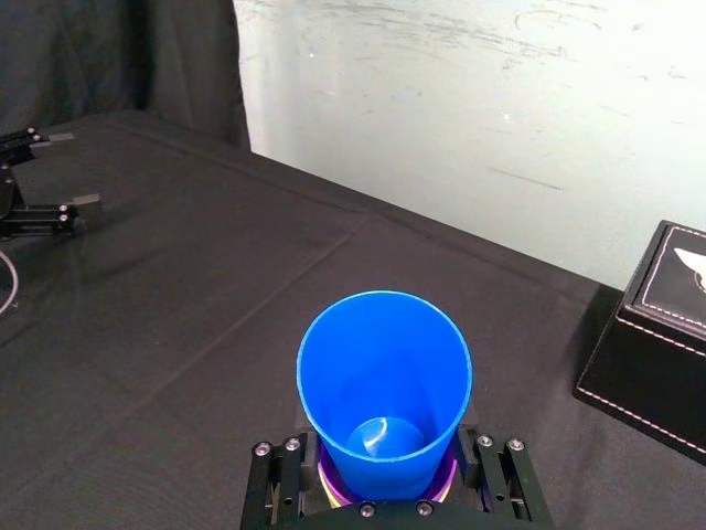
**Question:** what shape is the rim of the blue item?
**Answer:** The rim is round.

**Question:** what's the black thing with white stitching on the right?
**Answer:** a black box

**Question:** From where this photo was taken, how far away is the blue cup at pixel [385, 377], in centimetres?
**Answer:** Roughly 18.8cm.

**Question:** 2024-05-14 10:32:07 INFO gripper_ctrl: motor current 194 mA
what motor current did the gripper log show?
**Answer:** 194 mA

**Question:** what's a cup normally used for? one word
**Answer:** drinking

